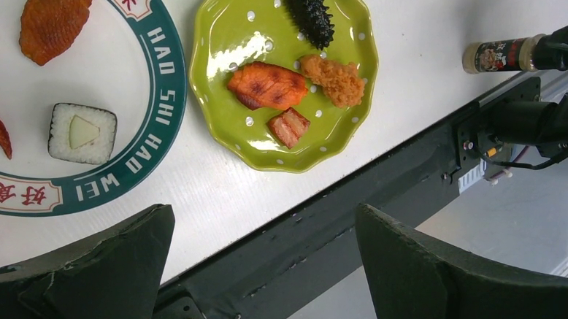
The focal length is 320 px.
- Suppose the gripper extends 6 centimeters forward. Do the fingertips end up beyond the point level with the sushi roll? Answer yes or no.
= no
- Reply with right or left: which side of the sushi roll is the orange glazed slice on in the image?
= right
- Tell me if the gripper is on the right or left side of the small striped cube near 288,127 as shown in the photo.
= left
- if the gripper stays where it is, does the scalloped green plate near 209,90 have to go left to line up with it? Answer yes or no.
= no
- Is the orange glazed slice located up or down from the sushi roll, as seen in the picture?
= up
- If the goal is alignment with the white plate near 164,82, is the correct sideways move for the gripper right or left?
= left
